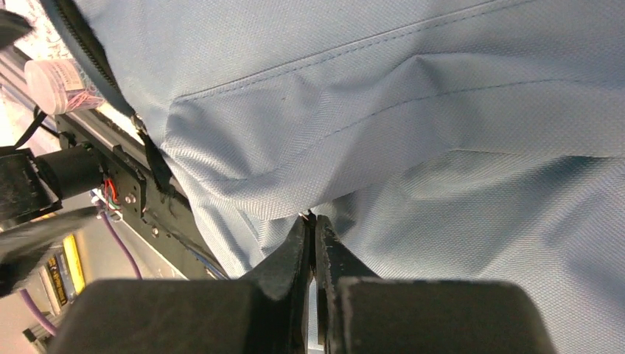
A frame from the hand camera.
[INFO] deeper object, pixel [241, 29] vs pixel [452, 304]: pixel [241, 29]
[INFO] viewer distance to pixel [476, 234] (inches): 5.1
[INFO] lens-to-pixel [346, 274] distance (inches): 3.1
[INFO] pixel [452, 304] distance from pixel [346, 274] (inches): 1.9
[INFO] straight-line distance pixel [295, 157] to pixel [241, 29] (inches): 2.4
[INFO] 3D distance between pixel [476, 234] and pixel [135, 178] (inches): 16.2
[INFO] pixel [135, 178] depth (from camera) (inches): 16.2
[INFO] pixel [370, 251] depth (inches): 6.3
